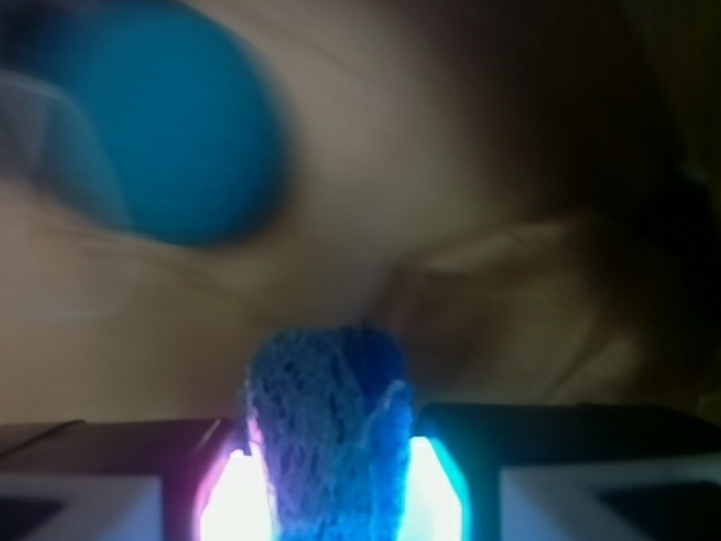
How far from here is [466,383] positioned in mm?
121

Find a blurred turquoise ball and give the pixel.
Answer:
(165,115)

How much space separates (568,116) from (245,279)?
3.49 inches

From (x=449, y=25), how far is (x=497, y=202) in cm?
4.3

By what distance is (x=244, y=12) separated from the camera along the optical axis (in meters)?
0.094

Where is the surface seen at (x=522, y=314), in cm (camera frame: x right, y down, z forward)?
(4.2, 1.1, 12.0)

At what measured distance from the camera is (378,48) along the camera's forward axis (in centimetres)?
10.2

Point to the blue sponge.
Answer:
(328, 460)

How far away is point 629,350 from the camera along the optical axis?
121 mm

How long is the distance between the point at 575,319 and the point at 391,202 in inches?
2.26

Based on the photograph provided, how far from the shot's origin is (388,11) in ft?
0.324

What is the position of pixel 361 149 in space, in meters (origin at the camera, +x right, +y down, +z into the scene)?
(0.000, -0.029, 0.108)

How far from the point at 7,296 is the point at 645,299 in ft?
0.540

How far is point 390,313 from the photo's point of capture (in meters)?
0.119

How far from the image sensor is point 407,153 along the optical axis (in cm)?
11.0

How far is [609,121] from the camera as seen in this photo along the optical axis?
0.114 m
